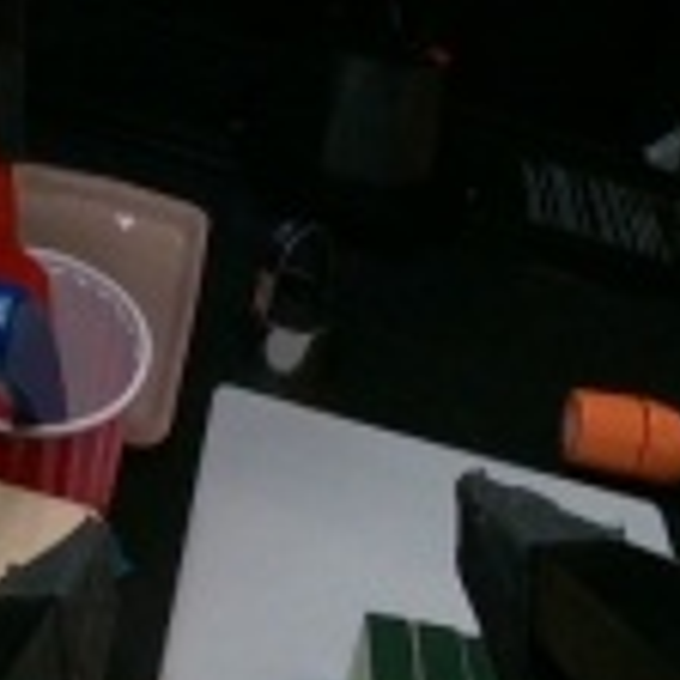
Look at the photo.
Q1. Say the depth of the spot at pixel (203, 361).
A1. About 59.4 centimeters.

Q2. Say the depth of the spot at pixel (251, 136).
A2. About 77.8 centimeters.

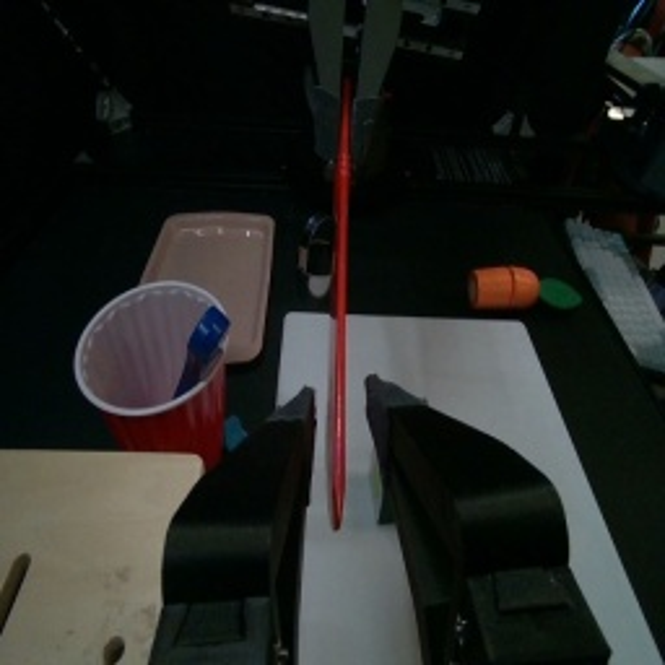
Q3. Say the depth of the spot at pixel (42, 570).
A3. About 18.5 centimeters.

Q4. Say the depth of the spot at pixel (552, 318).
A4. About 51.8 centimeters.

